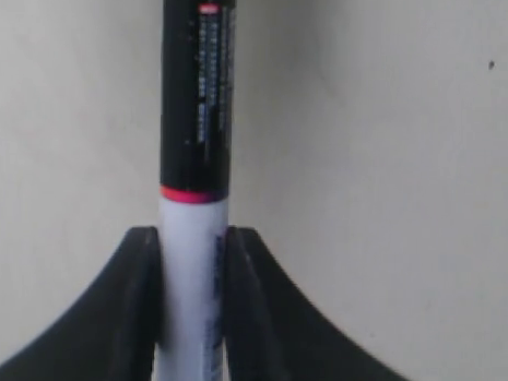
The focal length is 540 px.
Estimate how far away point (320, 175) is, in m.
0.148
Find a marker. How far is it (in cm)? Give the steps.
Location: (199, 51)
Opposite edges: (161, 148), (230, 150)
Apparent span = sqrt((230 - 161)**2 + (150 - 148)**2) = 69 px
Real span ~ 1.3 cm
Depth = focal length * real span / apparent span = 540 * 1.3 / 69 = 10.2 cm
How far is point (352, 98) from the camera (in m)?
0.140
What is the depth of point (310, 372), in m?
0.067
